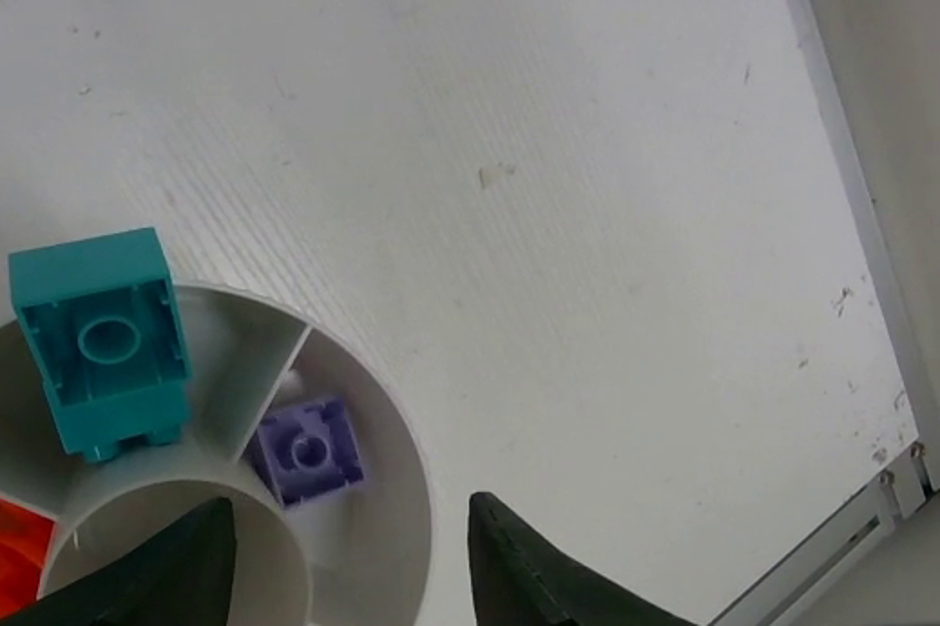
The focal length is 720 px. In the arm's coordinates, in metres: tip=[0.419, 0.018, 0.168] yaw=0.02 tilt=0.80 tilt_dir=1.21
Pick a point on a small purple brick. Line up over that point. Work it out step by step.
Small purple brick: at (303, 451)
Spot straight below the gripper: (288, 465)
Gap right in the image ≈ 0.006 m
Gap up in the image ≈ 0.003 m
Image right, in the arm's axes = (cos(yaw), sin(yaw)) = (cos(0.02), sin(0.02)) = (1.000, 0.020)
Image up, in the arm's axes = (-sin(yaw), cos(yaw)) = (-0.020, 1.000)
Move = gap right × image right + gap up × image up = 0.006 × (1.000, 0.020) + 0.003 × (-0.020, 1.000) = (0.006, 0.003) m
Goal = tip + move = (0.419, 0.018) + (0.006, 0.003) = (0.425, 0.021) m
Length of the move = √(0.006² + 0.003²) = 0.007 m
Lined up already (within 0.02 m)? 0.007 < 0.02, so yes
